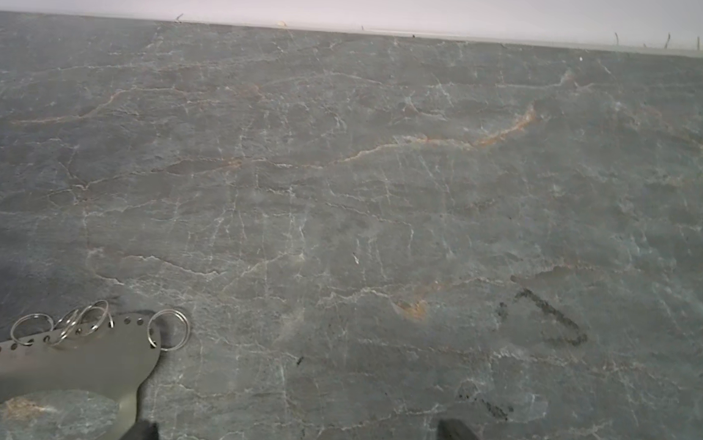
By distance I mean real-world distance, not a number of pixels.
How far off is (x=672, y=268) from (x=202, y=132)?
0.359 m

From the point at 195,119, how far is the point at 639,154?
0.371m

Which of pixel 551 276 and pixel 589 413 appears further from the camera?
pixel 551 276

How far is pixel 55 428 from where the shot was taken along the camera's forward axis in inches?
8.38

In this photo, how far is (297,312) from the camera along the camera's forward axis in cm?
26.2

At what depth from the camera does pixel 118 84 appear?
397 millimetres

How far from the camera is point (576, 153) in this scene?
355mm

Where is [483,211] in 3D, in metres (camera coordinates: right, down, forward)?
(0.093, -0.006, 0.317)

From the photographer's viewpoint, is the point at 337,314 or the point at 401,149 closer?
the point at 337,314

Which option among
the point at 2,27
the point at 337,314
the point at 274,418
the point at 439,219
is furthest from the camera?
the point at 2,27

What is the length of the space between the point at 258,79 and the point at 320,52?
75 millimetres

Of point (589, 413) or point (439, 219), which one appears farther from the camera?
point (439, 219)

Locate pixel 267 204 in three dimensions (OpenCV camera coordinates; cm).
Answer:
(-6.6, -1.2, 31.2)

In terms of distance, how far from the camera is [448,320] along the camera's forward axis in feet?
0.868

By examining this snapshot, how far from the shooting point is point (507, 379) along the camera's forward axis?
0.809ft

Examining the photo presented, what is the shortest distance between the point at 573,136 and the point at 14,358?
43.6 centimetres

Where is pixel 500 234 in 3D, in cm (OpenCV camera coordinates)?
(10.1, 0.9, 30.4)

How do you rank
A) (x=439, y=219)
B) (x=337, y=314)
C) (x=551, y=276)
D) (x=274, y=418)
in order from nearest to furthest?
(x=274, y=418)
(x=337, y=314)
(x=551, y=276)
(x=439, y=219)

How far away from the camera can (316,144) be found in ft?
1.158

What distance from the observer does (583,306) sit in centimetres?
27.6

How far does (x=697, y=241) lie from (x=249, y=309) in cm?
30.1

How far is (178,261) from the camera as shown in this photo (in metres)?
0.278

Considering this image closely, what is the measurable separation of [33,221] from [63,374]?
0.431ft
